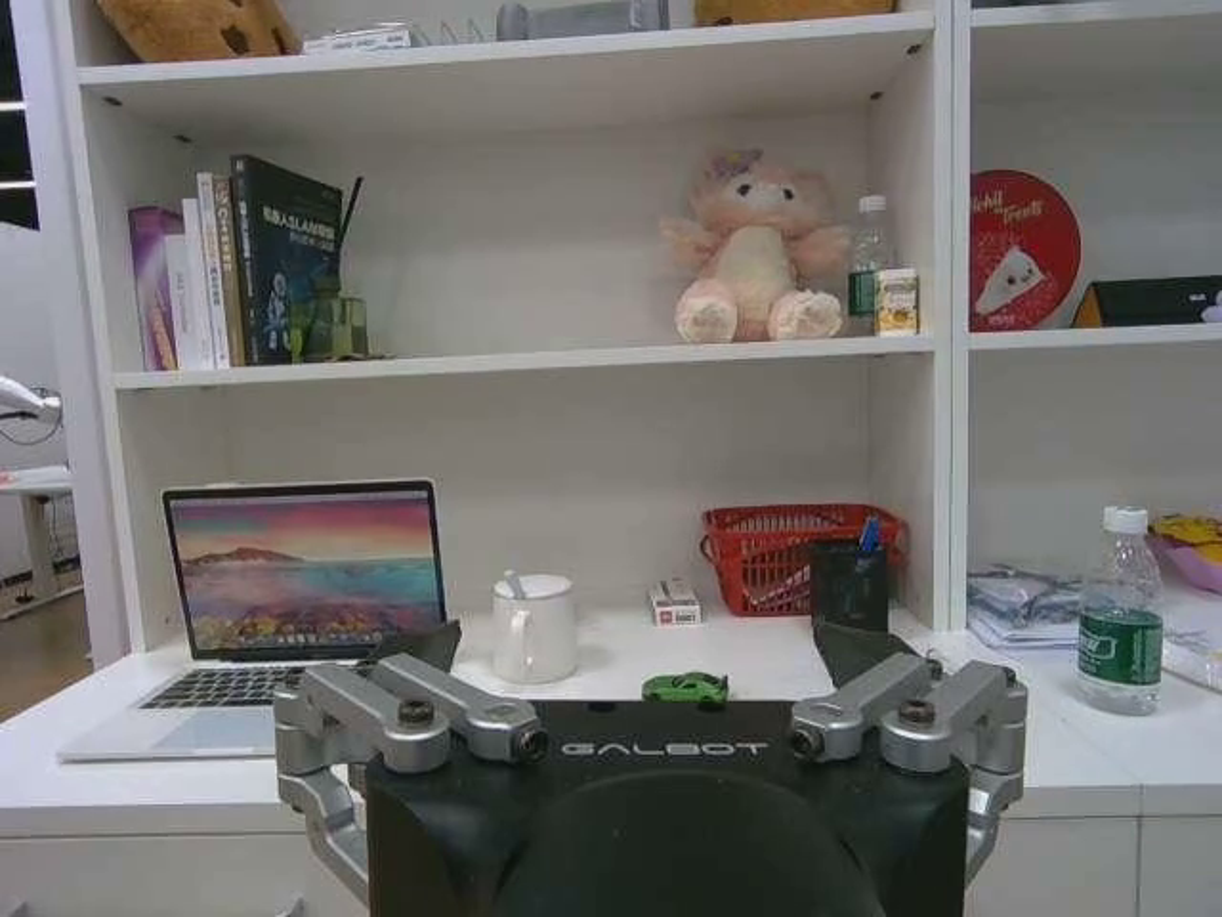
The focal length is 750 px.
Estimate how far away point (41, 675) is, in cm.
295.0
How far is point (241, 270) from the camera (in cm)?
91.5
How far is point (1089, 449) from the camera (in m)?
1.081
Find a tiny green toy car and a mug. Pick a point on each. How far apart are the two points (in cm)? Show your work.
Tiny green toy car: at (707, 682), depth: about 71.7 cm
Mug: at (537, 625), depth: about 76.8 cm
Offset across the image: about 17.3 cm
Depth offset = 76.8 - 71.7 = 5.1 cm
Distance = sqrt(offset across the image^2 + depth offset^2) = sqrt(17.3^2 + 5.1^2) = 18.0 cm
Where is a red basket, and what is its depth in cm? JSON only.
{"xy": [757, 545], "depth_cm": 92.8}
